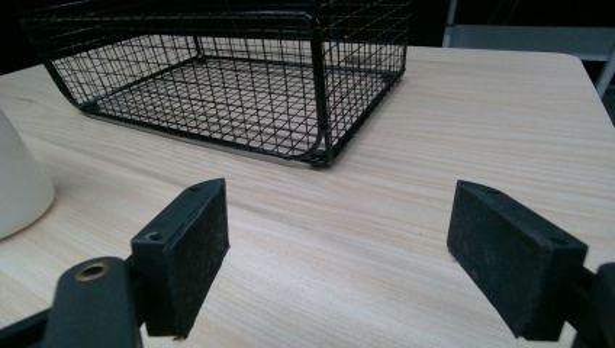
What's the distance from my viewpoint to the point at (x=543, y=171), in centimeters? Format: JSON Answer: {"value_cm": 21.3}
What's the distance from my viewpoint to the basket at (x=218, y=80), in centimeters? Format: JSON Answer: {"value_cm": 40.8}
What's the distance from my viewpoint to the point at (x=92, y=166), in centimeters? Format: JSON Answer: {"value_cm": 26.4}
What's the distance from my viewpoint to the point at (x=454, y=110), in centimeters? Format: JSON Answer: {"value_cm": 29.5}
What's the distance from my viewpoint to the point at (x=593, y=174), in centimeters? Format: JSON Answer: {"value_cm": 20.7}
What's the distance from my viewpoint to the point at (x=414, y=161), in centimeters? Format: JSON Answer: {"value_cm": 23.3}
